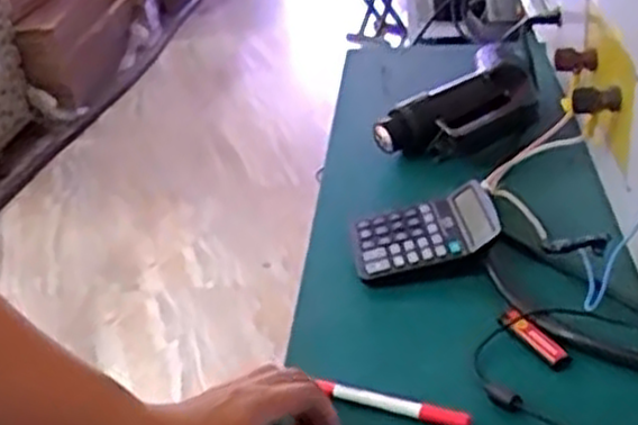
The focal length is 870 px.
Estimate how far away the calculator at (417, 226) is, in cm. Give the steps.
Edge pixels: (354, 261), (497, 209)
Physical span: about 15.4 cm
Apparent span = sqrt((497 - 354)^2 + (261 - 209)^2) = 152 px
Depth = focal length * physical span / apparent span = 870 * 15.4 / 152 = 88.1 cm
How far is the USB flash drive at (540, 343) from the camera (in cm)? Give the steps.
Edge pixels: (505, 312), (565, 365)
Physical span: about 6.9 cm
Apparent span = sqrt((565 - 505)^2 + (365 - 312)^2) = 80 px
Depth = focal length * physical span / apparent span = 870 * 6.9 / 80 = 75.0 cm
